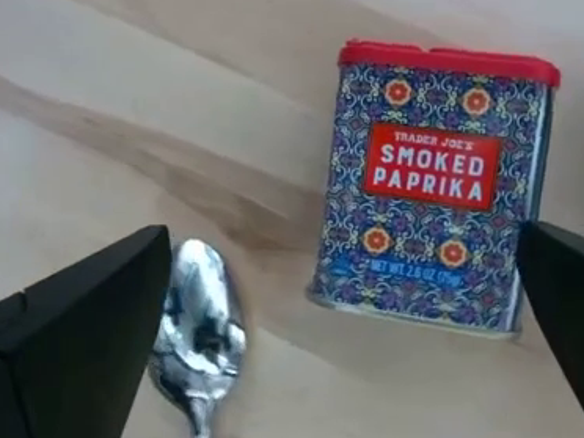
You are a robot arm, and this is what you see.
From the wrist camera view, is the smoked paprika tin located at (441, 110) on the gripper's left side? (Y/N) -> N.
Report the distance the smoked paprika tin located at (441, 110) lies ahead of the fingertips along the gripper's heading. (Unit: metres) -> 0.049
